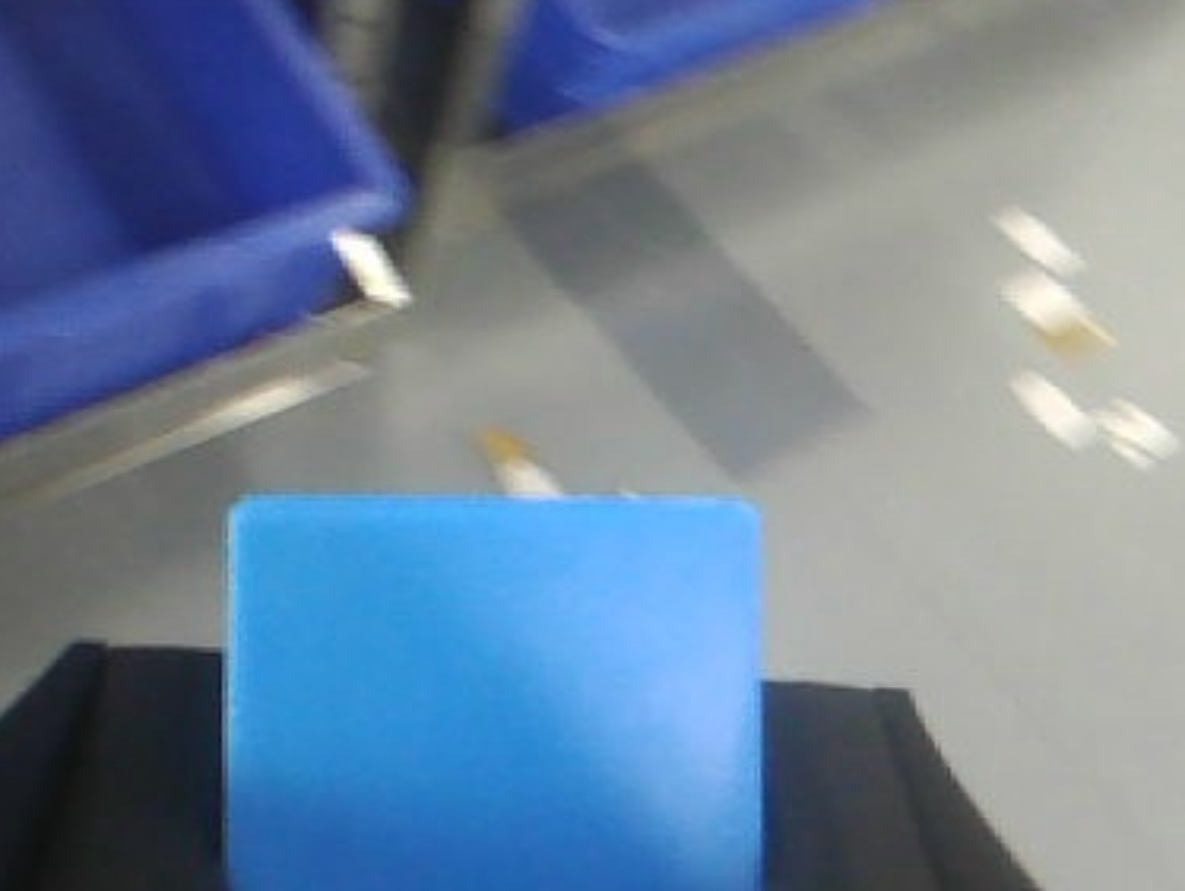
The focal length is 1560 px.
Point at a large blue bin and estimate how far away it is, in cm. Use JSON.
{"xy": [20, 150], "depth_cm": 106.1}
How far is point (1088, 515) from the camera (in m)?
1.498
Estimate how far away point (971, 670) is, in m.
1.384
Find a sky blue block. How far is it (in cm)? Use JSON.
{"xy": [499, 721], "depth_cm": 10.6}
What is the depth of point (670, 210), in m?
1.573
